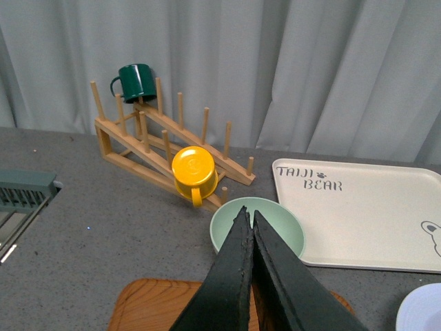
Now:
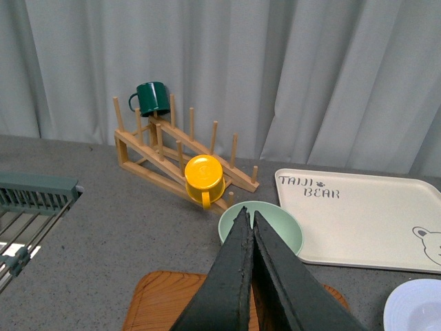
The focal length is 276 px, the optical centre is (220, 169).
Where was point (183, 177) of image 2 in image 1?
[171, 171]
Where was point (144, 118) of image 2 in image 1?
[128, 104]
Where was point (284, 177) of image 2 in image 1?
[282, 168]
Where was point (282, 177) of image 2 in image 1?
[280, 168]
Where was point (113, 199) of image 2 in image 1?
[95, 196]
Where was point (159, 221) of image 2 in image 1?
[145, 220]
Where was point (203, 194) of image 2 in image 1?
[193, 190]
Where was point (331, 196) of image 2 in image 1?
[333, 189]
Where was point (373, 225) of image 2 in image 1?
[378, 220]
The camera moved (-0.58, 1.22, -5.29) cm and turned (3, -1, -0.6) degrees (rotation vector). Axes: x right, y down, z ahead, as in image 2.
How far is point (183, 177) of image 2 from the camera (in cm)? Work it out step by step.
In image 1: (171, 171)
Lens distortion: small
Corrected for the turn = (171, 171) rotated by (-3, 1, 0.6) degrees = (176, 185)
Parallax in y = 185 - 177 = 8 px, too small to triangulate
Depth ≈ 55.2 cm
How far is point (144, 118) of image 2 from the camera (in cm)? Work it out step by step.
In image 1: (128, 104)
Lens distortion: small
Corrected for the turn = (128, 104) rotated by (-3, 1, 0.6) degrees = (135, 118)
Parallax in x = 135 - 144 = -9 px, too small to triangulate
Depth ≈ 68.5 cm
